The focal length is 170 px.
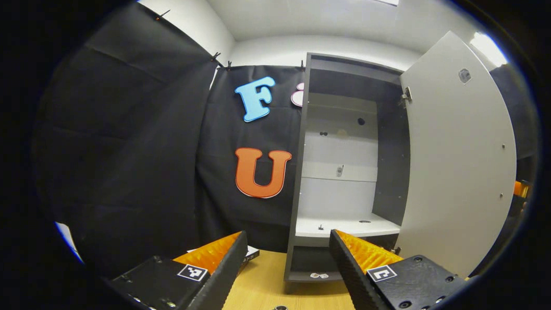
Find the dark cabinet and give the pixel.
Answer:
(300, 179)

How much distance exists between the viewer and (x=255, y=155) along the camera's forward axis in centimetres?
87.5

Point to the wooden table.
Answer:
(321, 304)

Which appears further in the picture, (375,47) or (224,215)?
(375,47)

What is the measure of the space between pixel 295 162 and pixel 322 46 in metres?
1.45

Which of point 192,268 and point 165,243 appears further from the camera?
point 165,243

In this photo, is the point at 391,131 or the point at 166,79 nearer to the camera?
the point at 391,131

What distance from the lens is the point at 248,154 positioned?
34.67 inches

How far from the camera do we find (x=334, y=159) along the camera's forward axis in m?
0.64

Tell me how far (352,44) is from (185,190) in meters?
2.04

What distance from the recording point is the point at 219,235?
83.3 cm

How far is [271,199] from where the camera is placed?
0.81 meters

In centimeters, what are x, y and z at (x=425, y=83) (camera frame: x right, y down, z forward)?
(40.9, -23.8, 28.2)

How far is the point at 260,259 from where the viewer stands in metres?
0.68

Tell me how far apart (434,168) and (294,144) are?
0.67 m

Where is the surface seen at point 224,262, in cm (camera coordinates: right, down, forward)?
(-3.7, 8.1, 8.7)

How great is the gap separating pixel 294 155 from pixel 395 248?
0.66m

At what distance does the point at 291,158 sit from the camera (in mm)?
843

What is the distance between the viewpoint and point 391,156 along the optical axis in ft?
1.63
